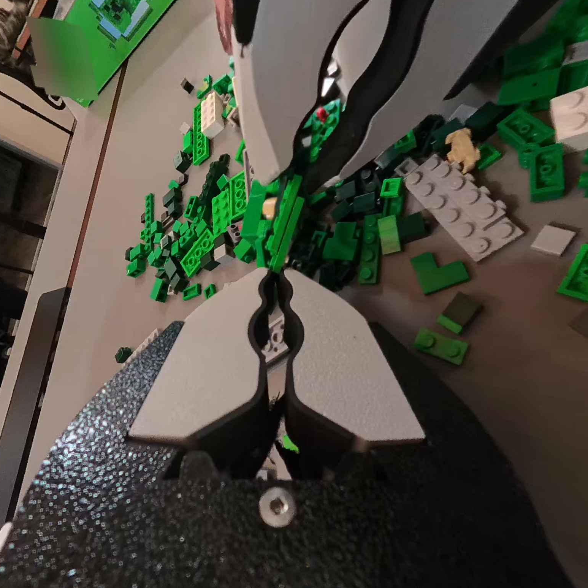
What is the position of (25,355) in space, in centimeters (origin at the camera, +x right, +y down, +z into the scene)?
(-35.3, 8.1, 37.9)

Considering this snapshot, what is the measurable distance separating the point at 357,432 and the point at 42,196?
4.450 m

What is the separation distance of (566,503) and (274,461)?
0.100 metres

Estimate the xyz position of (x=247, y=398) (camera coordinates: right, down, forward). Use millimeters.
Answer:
(-11, 25, 71)

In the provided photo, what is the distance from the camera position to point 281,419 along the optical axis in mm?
143

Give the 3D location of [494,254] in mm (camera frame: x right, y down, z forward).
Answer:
(70, -13, 112)

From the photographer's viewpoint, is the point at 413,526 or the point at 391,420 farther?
the point at 391,420

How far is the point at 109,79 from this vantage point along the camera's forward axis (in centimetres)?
46.4

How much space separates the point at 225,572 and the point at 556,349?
106mm

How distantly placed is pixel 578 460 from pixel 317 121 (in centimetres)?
17.1

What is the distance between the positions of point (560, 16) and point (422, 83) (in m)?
0.066

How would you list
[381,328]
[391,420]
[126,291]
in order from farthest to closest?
[126,291] → [381,328] → [391,420]

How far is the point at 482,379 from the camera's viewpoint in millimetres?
105

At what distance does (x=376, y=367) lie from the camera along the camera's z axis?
0.269ft

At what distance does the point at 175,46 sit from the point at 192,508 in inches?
17.28

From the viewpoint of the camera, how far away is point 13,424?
33.8cm

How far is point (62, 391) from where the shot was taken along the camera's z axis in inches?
11.28

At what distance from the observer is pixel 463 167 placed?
0.122 m

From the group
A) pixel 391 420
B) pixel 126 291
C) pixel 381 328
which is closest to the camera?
pixel 391 420

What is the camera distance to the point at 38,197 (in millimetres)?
3264

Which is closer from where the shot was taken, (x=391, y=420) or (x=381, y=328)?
(x=391, y=420)

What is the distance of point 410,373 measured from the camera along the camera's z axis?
0.081m

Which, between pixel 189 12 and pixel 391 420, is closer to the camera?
pixel 391 420
